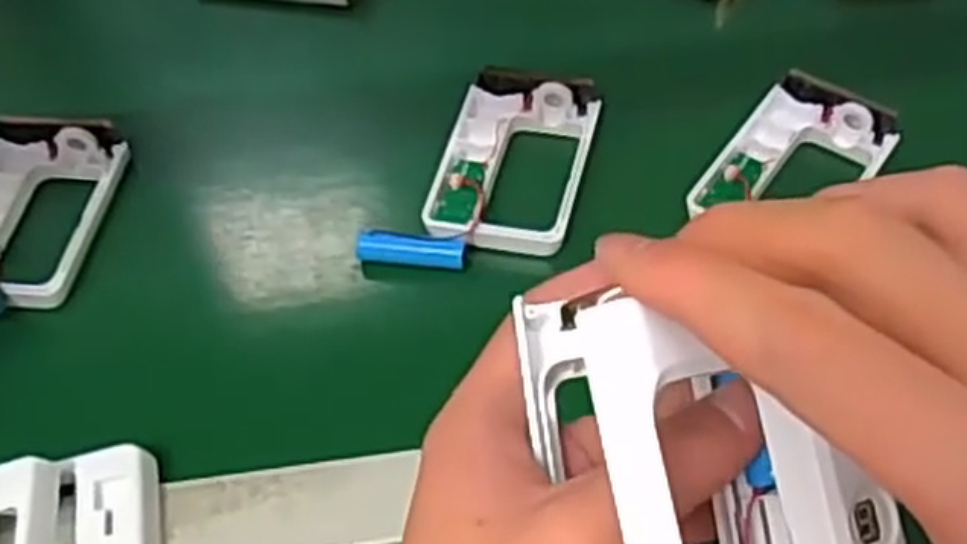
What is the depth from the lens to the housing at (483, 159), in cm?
53.0
